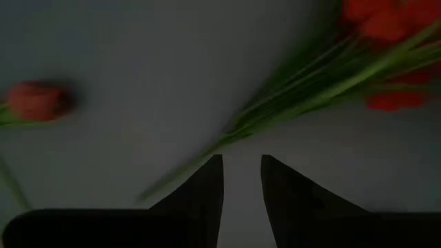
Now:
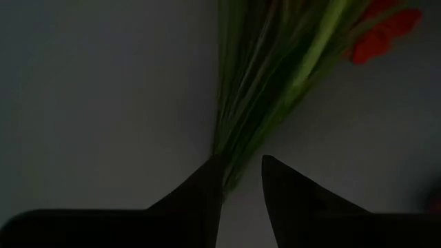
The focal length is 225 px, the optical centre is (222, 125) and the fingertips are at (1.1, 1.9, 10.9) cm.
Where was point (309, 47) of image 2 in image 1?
[346, 79]
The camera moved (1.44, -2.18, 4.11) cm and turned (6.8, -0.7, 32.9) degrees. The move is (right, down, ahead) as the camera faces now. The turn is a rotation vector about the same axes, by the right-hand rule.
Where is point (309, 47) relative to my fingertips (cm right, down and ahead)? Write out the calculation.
In image 1: (346, 79)
Lens distortion: too large to triangulate
Depth by eye ≈ 9.9 cm
Right of the camera = (x - centre x) · depth / focal length = (309 - 222) · 9.9 / 225 = 3.8 cm
Down from the camera = (y - centre y) · depth / focal length = (47 - 125) · 9.9 / 225 = -3.4 cm
From the fingertips = (right, down, depth) - fingertips = (3.8, -3.4, 9.9) - (1.1, 1.9, 10.9) = (2.7, -5.3, -1.0) cm
Between the fingers? no
